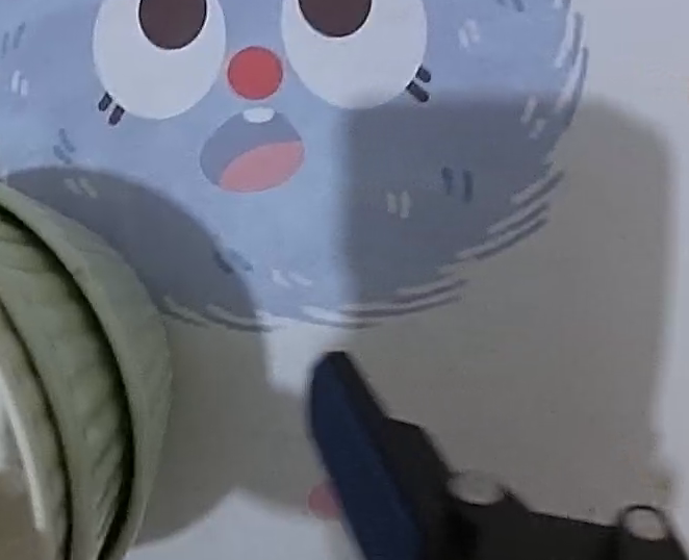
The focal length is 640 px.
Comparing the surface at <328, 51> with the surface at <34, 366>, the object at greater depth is the surface at <328, 51>.
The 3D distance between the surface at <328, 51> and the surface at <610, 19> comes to 8.3 cm.
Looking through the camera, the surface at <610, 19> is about 16.0 cm away.
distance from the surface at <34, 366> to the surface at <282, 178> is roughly 9.2 cm
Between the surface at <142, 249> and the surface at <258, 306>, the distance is 3.6 cm.
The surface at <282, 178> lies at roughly 16.8 cm from the camera.
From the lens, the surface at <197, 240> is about 17.0 cm away.
